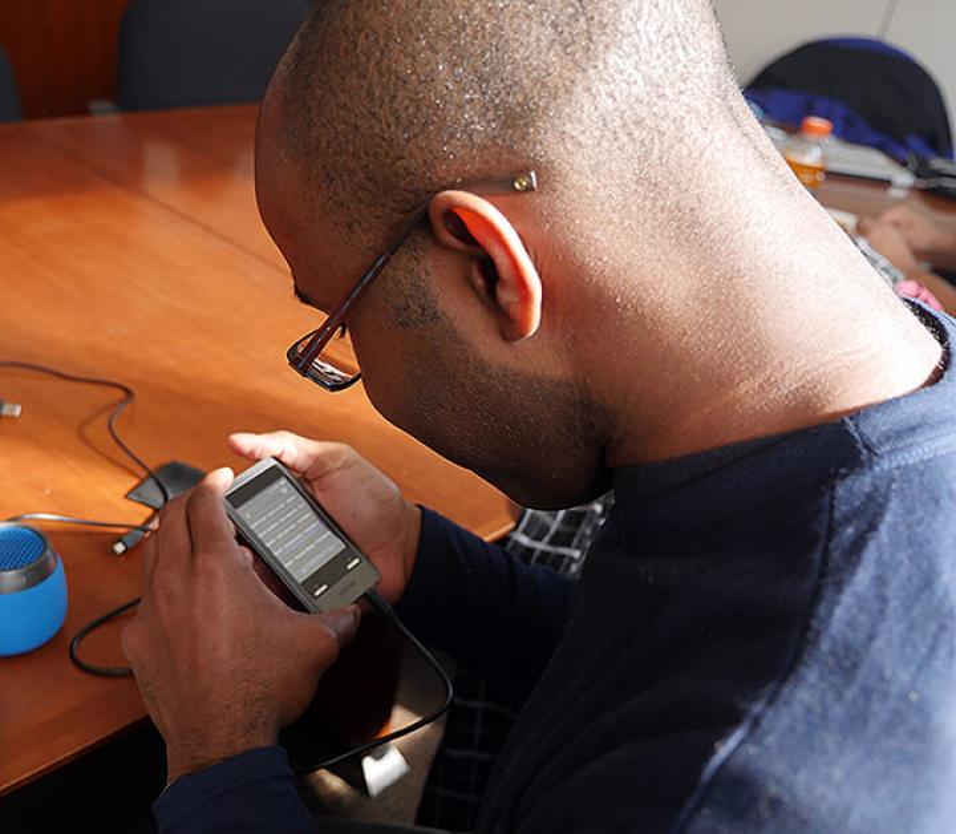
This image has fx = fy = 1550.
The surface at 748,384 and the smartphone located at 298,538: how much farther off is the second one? Around 6.4 in.
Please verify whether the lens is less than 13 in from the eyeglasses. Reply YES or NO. NO.
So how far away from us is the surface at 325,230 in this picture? Around 25.8 in.
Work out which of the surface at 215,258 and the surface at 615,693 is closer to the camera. The surface at 615,693.
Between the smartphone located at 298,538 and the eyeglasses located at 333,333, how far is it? Around 5.7 in.
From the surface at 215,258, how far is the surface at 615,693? Around 22.3 in.
